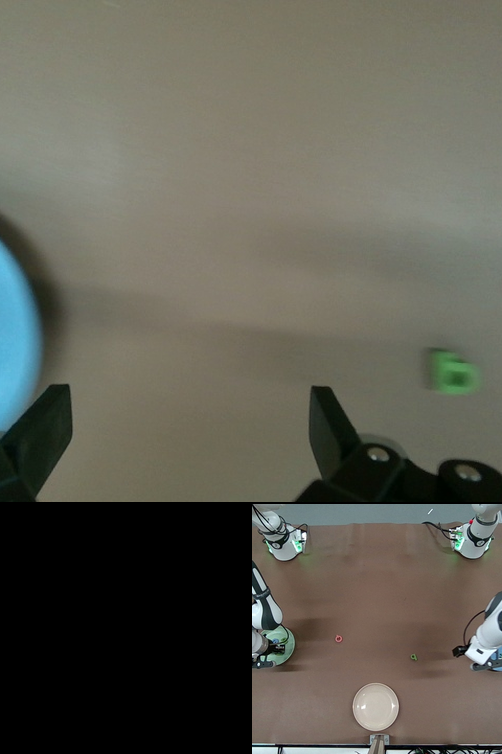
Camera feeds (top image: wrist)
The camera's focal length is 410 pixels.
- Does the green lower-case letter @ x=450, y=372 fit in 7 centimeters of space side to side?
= yes
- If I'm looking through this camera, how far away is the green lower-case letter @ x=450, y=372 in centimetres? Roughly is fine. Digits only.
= 29
